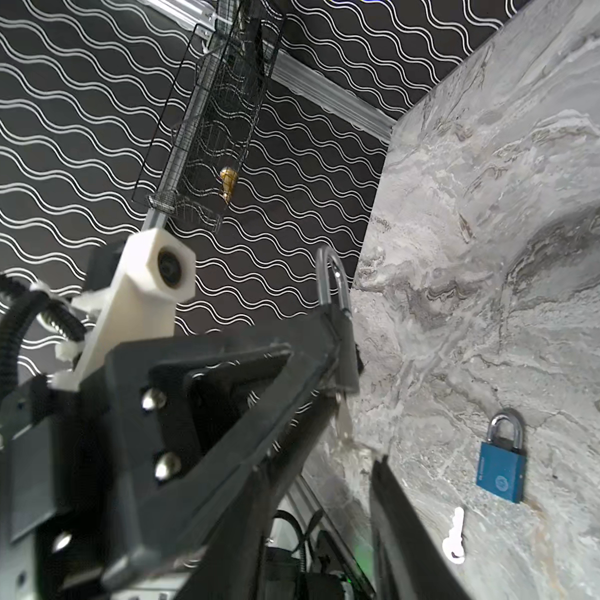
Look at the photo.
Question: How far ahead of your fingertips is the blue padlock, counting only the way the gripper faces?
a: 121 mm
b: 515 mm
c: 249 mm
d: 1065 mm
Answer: a

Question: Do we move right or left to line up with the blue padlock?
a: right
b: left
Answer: a

